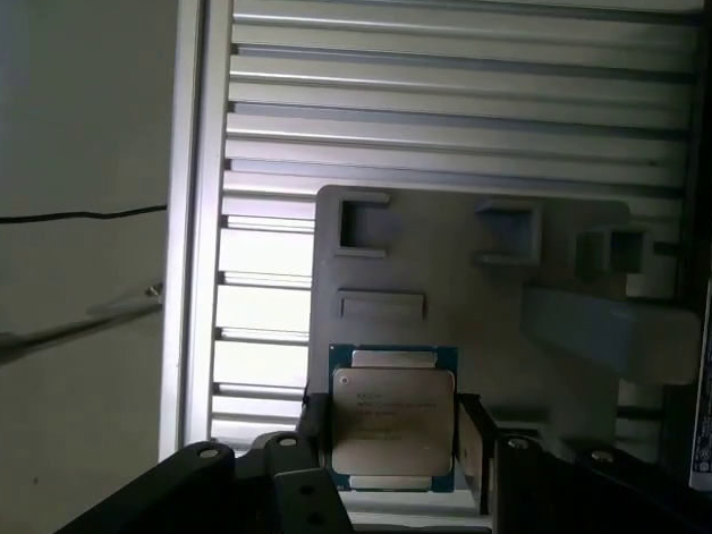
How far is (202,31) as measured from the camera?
31.3 centimetres

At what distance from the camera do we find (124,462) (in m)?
1.174

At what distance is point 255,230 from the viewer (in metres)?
0.315

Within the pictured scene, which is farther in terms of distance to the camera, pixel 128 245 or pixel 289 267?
pixel 128 245

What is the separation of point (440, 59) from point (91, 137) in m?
1.143

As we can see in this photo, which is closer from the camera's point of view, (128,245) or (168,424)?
(168,424)

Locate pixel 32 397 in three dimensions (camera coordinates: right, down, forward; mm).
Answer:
(-854, 344, 1167)

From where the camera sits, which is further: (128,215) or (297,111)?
(128,215)

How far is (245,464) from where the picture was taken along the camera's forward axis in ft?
0.358

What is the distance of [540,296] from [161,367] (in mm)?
260

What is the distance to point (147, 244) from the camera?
3.806 feet

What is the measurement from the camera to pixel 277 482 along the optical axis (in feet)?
0.306

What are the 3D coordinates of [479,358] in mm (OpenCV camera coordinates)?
(85, 64, 309)

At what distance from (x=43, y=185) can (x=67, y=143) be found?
0.126 metres

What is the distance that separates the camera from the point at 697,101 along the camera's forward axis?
0.982 feet

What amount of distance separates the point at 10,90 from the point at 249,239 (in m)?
1.251

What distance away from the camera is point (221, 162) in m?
0.313

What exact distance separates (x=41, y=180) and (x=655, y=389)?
137.1cm

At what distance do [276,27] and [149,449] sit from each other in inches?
46.69

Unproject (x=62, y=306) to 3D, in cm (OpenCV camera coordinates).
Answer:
(-76.7, 10.4, 116.2)

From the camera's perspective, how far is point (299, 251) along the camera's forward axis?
0.315m
